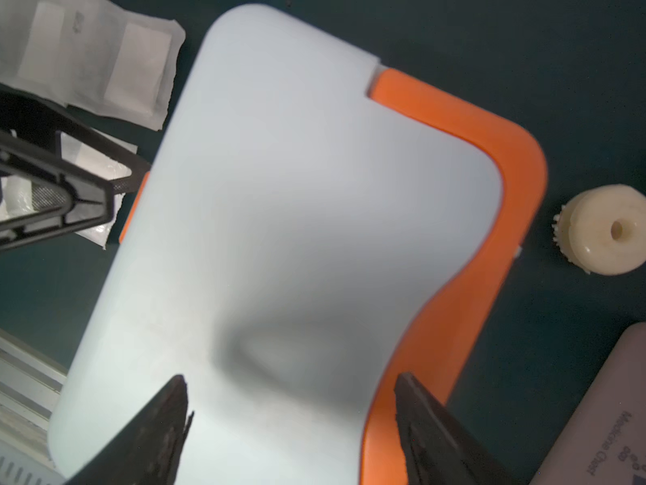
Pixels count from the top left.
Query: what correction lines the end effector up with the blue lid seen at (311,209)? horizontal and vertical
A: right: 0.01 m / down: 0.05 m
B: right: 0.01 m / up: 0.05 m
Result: B
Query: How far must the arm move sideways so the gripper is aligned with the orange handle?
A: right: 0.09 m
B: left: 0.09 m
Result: A
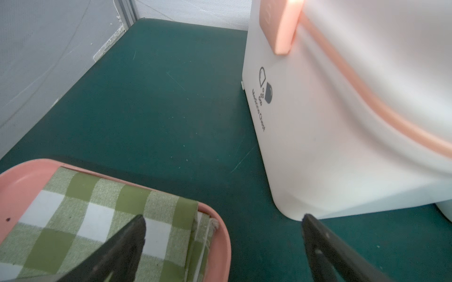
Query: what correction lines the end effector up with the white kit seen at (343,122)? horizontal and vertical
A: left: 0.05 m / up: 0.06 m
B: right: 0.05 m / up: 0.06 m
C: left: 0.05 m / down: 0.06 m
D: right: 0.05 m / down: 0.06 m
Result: B
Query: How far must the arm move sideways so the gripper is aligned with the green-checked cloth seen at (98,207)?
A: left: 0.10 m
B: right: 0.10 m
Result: A
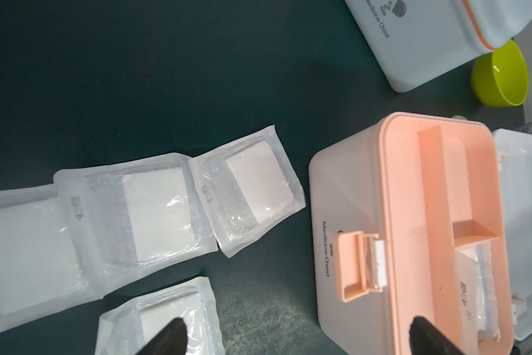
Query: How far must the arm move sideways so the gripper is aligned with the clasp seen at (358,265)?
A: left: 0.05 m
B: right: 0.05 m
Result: B
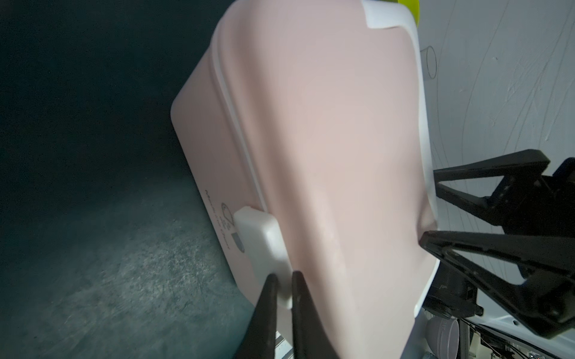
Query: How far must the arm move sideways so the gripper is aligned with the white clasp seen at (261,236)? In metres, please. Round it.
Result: left: 0.01 m
